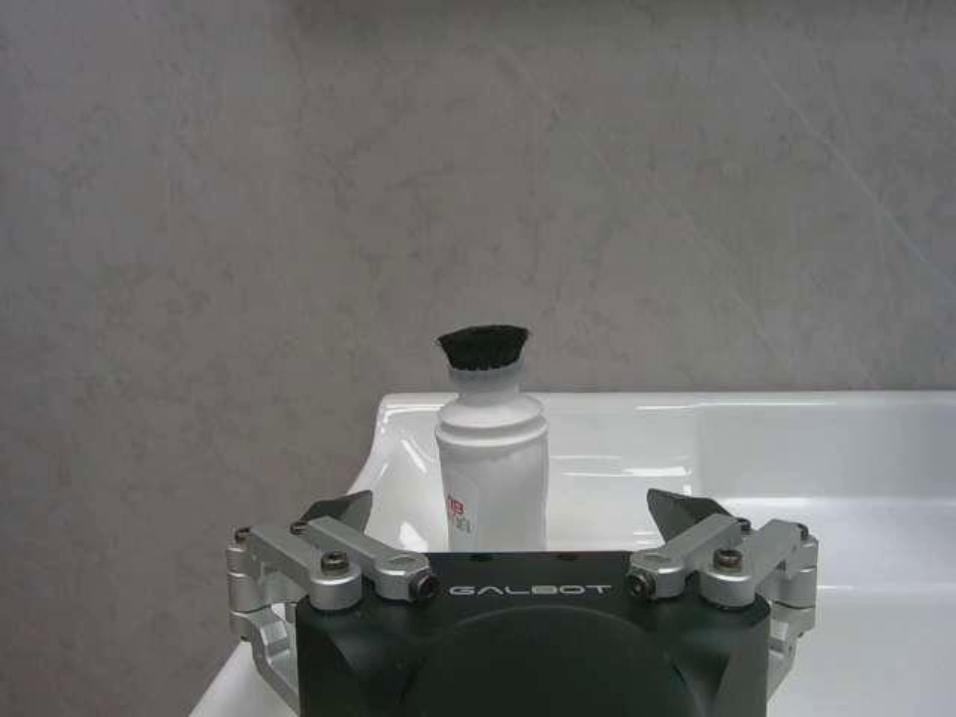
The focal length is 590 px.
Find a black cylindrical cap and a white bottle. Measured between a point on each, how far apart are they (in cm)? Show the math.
Black cylindrical cap: pixel (489, 347), depth ≈ 19.5 cm
White bottle: pixel (493, 429), depth ≈ 19.3 cm
Gap across the image ≈ 2.7 cm
Depth gap = 19.5 - 19.3 = 0.2 cm
Total distance = √(gap across the image² + depth gap²) = √(2.7² + 0.2²) = 2.7 cm
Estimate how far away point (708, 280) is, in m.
0.393
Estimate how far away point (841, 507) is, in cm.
37.9
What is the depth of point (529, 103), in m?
0.376
